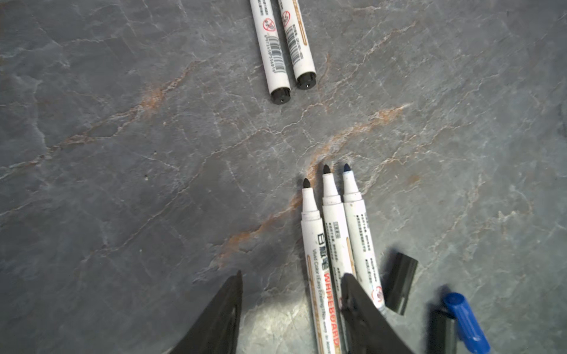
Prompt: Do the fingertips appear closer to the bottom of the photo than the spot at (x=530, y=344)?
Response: no

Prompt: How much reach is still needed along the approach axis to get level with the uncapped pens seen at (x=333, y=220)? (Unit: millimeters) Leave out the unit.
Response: 38

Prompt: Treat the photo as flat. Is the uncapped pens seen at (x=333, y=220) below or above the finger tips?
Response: above

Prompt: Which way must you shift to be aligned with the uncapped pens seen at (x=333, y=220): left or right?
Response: right

